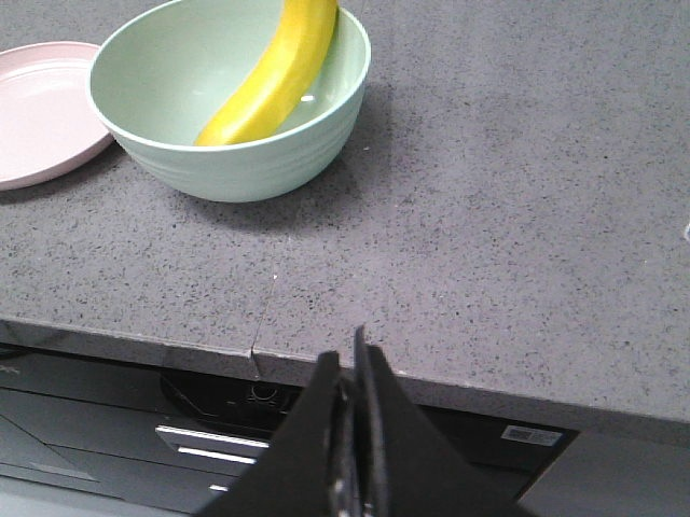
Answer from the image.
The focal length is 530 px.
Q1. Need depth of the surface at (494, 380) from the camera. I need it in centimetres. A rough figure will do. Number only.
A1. 32

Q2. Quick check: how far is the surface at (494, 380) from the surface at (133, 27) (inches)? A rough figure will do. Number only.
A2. 14

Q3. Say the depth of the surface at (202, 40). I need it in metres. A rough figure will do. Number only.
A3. 0.45

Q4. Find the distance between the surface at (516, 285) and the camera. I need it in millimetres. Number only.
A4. 359

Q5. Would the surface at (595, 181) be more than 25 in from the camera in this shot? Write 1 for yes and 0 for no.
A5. 0

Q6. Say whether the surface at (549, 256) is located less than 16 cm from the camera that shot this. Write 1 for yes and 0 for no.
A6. 0

